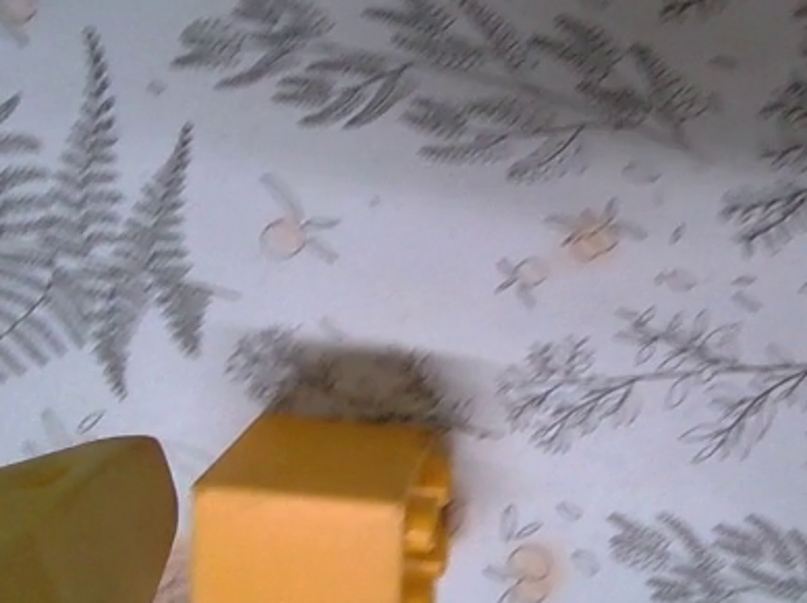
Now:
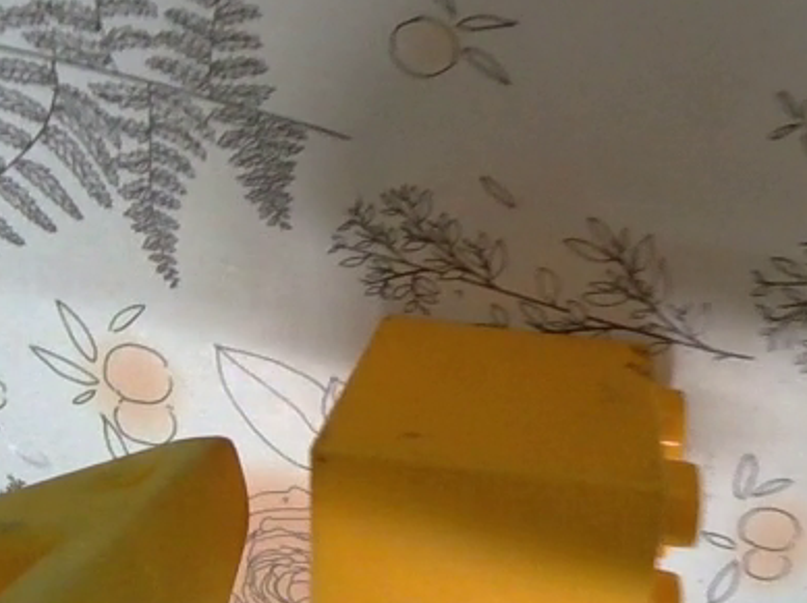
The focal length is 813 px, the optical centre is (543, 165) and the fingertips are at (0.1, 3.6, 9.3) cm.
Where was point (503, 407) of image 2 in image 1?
[318, 465]
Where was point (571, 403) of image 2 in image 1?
[363, 463]
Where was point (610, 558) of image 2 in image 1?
[372, 556]
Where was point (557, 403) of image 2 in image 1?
[354, 463]
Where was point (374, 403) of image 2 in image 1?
[238, 462]
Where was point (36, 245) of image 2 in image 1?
[33, 373]
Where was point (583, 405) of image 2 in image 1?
[371, 464]
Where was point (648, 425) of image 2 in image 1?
[407, 475]
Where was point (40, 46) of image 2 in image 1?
[44, 245]
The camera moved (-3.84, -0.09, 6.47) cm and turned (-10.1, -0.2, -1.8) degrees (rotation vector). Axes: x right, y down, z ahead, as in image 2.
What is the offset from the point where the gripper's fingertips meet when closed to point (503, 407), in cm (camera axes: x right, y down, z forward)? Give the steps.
In image 1: (318, 465)
Lens distortion: small
With the camera's turn undone = (318, 465) rotated by (10.1, 0.2, 1.8) degrees = (325, 304)
Disparity in x = 325 - 503 = -178 px
Pixels from centre = 325 - 543 = -218 px
Depth = (focal length · move right - pixels from centre · move ahead) / disparity = (813 · (-3.84) - (-218) · 6.47) / (-178) = (-3121.92 - (-1410.46)) / (-178) = -1711.46 / (-178) = 9.6 cm
Right of the camera = (x - centre x) · depth / focal length = (503 - 543) · 9.6 / 813 = -0.5 cm
Down from the camera = (y - centre y) · depth / focal length = (407 - 165) · 9.6 / 813 = 2.9 cm
Offset = (right, down, depth) - fingertips = (-0.5, 2.9, 9.6) - (0.1, 3.6, 9.3) = (-0.6, -0.7, 0.3) cm
Between the fingers? maybe
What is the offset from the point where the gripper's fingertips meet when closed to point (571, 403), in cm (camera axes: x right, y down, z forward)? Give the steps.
In image 1: (363, 463)
Lens distortion: small
With the camera's turn undone = (363, 463) rotated by (10.1, 0.2, 1.8) degrees = (368, 303)
Disparity in x = 368 - 571 = -203 px
Pixels from centre = 368 - 543 = -175 px
Depth = (focal length · move right - pixels from centre · move ahead) / disparity = (813 · (-3.84) - (-175) · 6.47) / (-203) = (-3121.92 - (-1132.25)) / (-203) = -1989.67 / (-203) = 9.8 cm
Right of the camera = (x - centre x) · depth / focal length = (571 - 543) · 9.8 / 813 = 0.3 cm
Down from the camera = (y - centre y) · depth / focal length = (403 - 165) · 9.8 / 813 = 2.9 cm
Offset = (right, down, depth) - fingertips = (0.3, 2.9, 9.8) - (0.1, 3.6, 9.3) = (0.2, -0.7, 0.5) cm
Between the fingers? maybe
